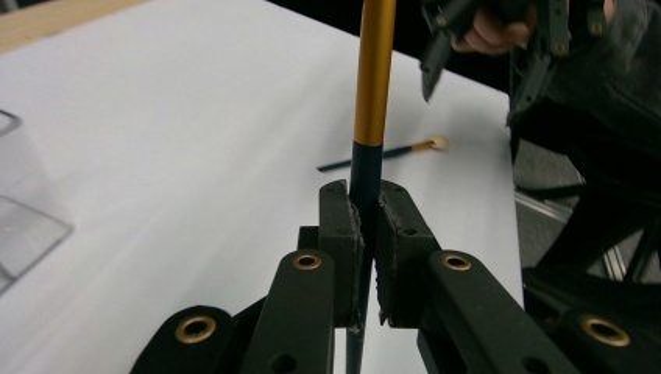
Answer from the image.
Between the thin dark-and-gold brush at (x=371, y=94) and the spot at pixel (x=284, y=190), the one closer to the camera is the thin dark-and-gold brush at (x=371, y=94).
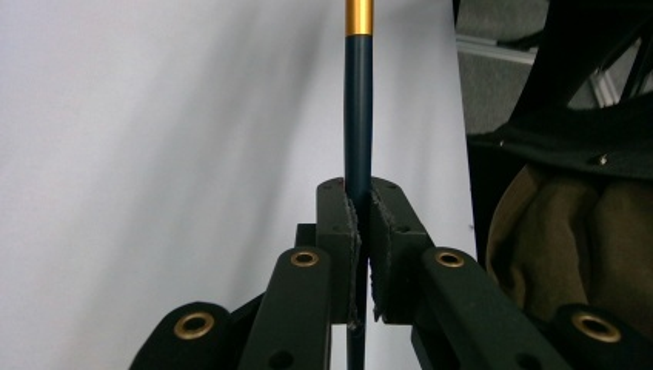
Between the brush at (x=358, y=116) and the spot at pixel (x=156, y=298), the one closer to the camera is the brush at (x=358, y=116).
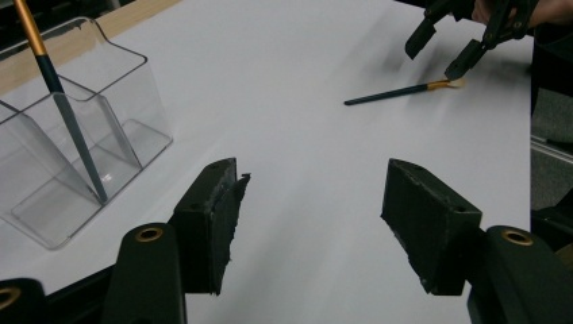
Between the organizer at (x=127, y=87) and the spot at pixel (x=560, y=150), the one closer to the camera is the organizer at (x=127, y=87).
